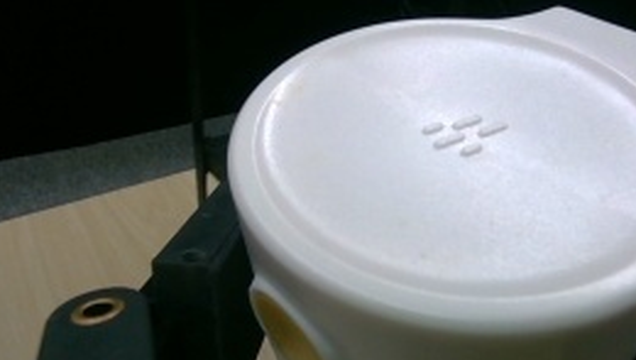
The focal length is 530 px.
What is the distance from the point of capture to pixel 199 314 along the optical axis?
0.08 meters

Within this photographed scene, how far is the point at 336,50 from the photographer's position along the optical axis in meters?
0.09

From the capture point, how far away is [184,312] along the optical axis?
0.08 meters

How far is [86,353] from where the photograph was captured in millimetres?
65

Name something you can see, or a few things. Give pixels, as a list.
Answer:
- white lidded container [461, 241]

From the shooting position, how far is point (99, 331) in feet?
0.22

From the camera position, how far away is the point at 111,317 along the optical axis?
0.07 meters
